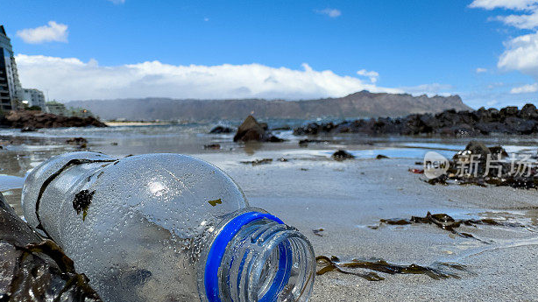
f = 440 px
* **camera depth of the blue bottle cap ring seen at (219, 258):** 12.7 centimetres.
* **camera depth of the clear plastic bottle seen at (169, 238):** 14.7 centimetres.
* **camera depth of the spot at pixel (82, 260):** 15.7 centimetres.
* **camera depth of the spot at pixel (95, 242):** 15.5 centimetres.
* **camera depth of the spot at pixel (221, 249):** 12.7 centimetres.
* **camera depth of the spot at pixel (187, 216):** 15.0 centimetres.
